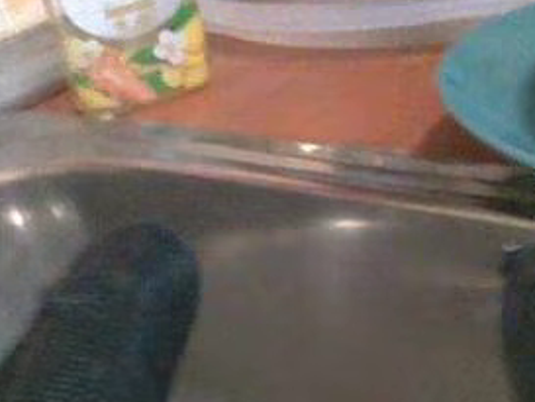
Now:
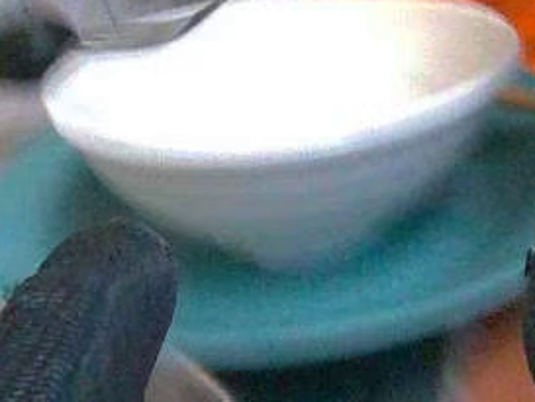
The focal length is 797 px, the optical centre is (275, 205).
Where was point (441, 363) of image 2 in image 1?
out of view
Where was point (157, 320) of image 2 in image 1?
on the gripper
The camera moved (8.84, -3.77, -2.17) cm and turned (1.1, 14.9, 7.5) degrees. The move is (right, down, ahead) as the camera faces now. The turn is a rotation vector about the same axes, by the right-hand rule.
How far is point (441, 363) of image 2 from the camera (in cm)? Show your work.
Match in image 1: out of view, so can't triangulate
Depth by eye ≈ 23.1 cm
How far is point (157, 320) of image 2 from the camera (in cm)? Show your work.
Match in image 1: it moves with the camera, so can't triangulate
Depth by eye ≈ 9.8 cm
